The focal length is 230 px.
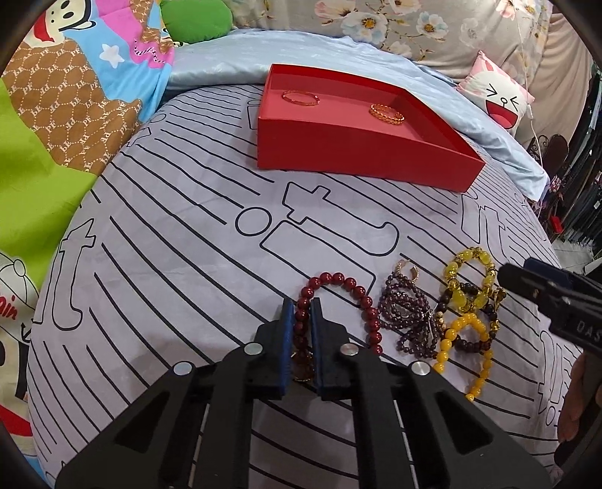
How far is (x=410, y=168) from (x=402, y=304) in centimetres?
13.4

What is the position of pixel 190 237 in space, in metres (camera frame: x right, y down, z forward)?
(-0.075, -0.005, 0.144)

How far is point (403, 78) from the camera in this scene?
0.481m

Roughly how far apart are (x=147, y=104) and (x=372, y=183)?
358mm

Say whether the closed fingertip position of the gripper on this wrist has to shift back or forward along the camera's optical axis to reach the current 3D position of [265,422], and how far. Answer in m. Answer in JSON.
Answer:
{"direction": "back", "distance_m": 0.041}

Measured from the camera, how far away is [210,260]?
13.7 cm

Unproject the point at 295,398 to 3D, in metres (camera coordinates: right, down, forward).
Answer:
(-0.003, 0.079, 0.100)

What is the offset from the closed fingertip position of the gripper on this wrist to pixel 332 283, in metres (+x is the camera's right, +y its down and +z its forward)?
(0.020, -0.011, 0.009)

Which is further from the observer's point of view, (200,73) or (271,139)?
(200,73)

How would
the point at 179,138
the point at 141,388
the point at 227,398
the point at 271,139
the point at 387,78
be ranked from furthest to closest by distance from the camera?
the point at 387,78
the point at 179,138
the point at 271,139
the point at 141,388
the point at 227,398

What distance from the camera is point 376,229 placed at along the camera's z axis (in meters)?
0.171

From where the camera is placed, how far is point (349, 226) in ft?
0.553

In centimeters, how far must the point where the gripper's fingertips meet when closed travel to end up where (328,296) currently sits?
1.8

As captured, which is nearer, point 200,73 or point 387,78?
point 200,73

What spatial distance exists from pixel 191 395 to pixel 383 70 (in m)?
0.730

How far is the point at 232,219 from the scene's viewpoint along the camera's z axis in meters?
0.158

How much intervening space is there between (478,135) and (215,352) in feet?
2.061

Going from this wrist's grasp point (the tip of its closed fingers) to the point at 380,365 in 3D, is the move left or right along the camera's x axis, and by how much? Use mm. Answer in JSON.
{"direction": "right", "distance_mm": 26}

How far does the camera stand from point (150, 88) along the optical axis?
0.252 m

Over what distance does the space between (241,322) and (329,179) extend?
0.454 feet

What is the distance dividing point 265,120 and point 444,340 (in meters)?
0.187

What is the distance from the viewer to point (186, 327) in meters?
0.111

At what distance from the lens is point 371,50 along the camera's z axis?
2.378 ft

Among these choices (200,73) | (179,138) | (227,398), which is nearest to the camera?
(227,398)

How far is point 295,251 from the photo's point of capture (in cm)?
15.0

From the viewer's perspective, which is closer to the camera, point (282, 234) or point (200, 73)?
point (282, 234)

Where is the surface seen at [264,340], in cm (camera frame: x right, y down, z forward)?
(-1.4, 3.7, 8.2)
